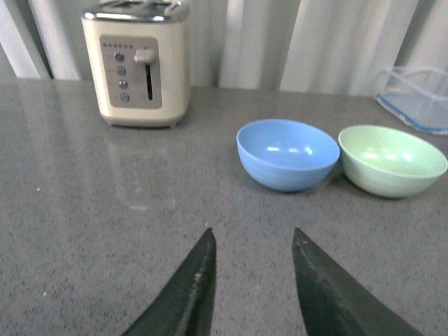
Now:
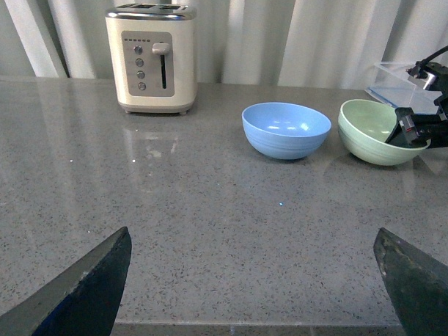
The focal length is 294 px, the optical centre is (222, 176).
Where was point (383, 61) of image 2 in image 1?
[395, 65]
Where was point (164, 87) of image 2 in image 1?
[150, 99]
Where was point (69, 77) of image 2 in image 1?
[52, 78]
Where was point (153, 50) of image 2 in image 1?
[136, 58]
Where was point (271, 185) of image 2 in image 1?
[268, 226]
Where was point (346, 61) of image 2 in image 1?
[355, 65]
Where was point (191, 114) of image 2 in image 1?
[181, 126]
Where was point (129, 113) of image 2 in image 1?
[112, 126]
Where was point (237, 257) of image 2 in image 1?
[223, 335]
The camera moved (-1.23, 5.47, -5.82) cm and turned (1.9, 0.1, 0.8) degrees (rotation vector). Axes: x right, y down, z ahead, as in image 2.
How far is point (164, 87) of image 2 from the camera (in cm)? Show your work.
In image 1: (150, 99)
Lens distortion: small
With the camera's turn undone = (150, 99) rotated by (-1.9, -0.1, -0.8) degrees = (149, 110)
Parallax in y = 110 - 87 = 23 px
Pixels from centre = 110 - 176 = -66 px
Depth = (focal length * move down - pixels from centre * move ahead) / parallax = (294 * 5.47 - (-66) * (-5.82)) / 23 = (1608.18 - 384.12) / 23 = 1224.06 / 23 = 53.2 cm
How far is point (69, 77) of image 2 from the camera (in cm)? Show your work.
In image 1: (52, 78)
Lens distortion: small
With the camera's turn undone = (52, 78) rotated by (-1.9, -0.1, -0.8) degrees = (52, 91)
Parallax in x = 52 - 69 = -17 px
Pixels from centre = 52 - 222 = -170 px
Depth = (focal length * move right - pixels from centre * move ahead) / parallax = (294 * (-1.23) - (-170) * (-5.82)) / (-17) = (-361.62 - 989.4) / (-17) = -1351.02 / (-17) = 79.5 cm
